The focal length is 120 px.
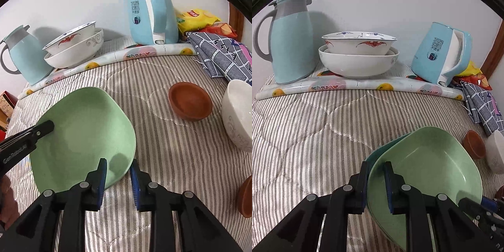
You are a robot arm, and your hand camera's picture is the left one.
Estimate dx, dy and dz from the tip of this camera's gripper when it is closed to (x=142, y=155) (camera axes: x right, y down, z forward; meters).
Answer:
(0.032, -0.001, 0.038)

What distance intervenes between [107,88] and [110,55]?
9.7 centimetres

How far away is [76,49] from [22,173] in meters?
0.325

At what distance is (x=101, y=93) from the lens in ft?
0.519

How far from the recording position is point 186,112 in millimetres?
179

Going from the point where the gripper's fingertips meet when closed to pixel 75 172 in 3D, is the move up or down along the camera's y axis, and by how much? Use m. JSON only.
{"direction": "down", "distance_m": 0.025}

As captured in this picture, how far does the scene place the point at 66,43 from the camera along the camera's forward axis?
21.6 centimetres

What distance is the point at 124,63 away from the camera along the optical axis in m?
0.267

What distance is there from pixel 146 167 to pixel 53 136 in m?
0.145

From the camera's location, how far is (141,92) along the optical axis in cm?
21.6

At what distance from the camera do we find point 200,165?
140mm

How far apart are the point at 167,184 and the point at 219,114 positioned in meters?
0.155

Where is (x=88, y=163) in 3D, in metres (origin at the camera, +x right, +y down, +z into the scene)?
(-0.054, 0.054, 0.161)

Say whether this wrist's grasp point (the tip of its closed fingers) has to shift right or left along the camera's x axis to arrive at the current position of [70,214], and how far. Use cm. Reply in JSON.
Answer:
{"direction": "left", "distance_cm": 2.1}

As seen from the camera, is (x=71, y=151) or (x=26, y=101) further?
(x=26, y=101)

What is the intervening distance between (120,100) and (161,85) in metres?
0.087

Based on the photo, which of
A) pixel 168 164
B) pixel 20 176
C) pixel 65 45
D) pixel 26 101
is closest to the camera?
pixel 168 164

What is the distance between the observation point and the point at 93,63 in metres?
0.266

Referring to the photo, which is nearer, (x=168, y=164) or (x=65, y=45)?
(x=168, y=164)

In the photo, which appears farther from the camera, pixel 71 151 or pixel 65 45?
pixel 65 45

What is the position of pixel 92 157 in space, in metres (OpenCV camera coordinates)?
(-0.048, 0.046, 0.163)

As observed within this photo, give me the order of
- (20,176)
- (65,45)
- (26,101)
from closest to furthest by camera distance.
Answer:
(20,176) < (65,45) < (26,101)

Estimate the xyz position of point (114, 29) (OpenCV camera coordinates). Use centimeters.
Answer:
(-3.3, -36.3, 33.8)

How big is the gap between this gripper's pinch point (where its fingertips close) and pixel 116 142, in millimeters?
35

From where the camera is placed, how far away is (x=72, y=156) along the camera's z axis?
0.163 meters

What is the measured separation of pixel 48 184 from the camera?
0.411 feet

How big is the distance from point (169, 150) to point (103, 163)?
3.98 inches
